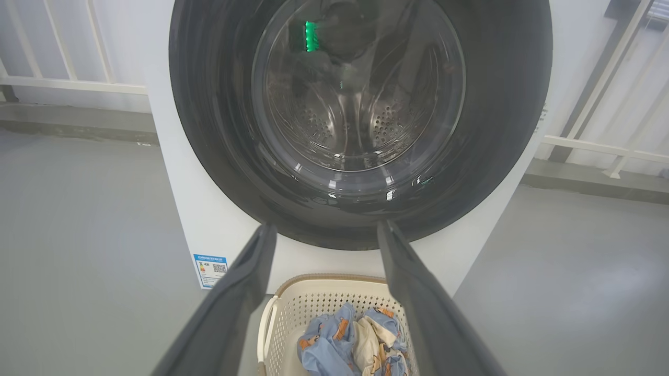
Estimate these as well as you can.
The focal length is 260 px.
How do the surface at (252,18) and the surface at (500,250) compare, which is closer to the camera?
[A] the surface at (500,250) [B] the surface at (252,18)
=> B
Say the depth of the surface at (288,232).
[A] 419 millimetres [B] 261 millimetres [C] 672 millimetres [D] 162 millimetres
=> A
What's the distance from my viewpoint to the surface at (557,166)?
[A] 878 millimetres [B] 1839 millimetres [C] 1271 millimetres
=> C
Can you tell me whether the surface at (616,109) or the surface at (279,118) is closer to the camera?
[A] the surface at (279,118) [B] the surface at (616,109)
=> A
